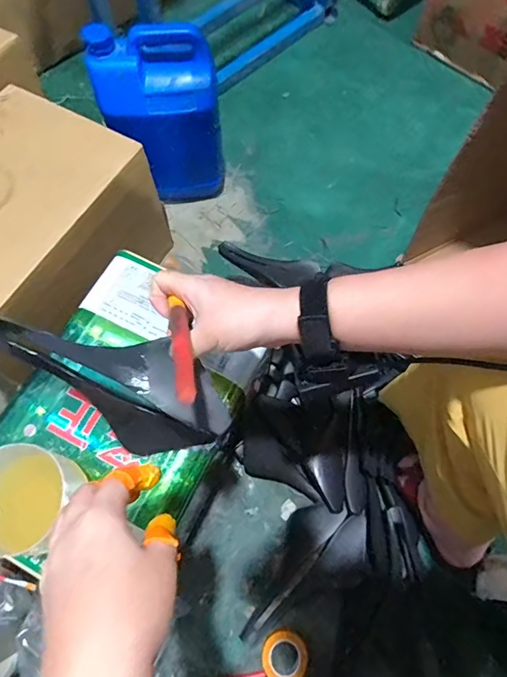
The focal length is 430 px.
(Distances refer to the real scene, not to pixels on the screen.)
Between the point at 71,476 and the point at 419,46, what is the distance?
3.942 feet

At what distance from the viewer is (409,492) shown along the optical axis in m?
0.630

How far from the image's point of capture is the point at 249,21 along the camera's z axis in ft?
3.540

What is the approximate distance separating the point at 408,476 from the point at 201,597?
1.142 ft

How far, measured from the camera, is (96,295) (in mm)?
517

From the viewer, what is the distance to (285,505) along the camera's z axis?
0.653 meters

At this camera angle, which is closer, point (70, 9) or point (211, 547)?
point (211, 547)

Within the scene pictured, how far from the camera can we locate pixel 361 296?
1.029 ft

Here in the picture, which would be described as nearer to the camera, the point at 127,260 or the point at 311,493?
the point at 127,260

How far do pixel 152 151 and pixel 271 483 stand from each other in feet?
1.876

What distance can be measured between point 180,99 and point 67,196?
24.1 centimetres

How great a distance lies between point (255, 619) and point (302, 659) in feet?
0.253

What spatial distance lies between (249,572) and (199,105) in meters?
0.715

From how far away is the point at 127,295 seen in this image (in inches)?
20.31

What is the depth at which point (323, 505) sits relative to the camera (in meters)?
0.635

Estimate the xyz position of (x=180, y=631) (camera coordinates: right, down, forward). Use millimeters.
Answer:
(-102, 408, 594)

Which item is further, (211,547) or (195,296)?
(211,547)

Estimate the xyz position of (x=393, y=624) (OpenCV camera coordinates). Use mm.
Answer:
(193, 394, 587)

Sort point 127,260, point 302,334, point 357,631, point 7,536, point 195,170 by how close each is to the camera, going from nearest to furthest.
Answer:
point 302,334 → point 7,536 → point 127,260 → point 357,631 → point 195,170

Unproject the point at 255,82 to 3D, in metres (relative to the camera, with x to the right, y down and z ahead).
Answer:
(0.004, -0.563, 0.936)

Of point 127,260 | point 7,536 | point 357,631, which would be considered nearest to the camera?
point 7,536

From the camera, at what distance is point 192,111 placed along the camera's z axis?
671 mm

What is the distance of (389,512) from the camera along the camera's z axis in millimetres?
599
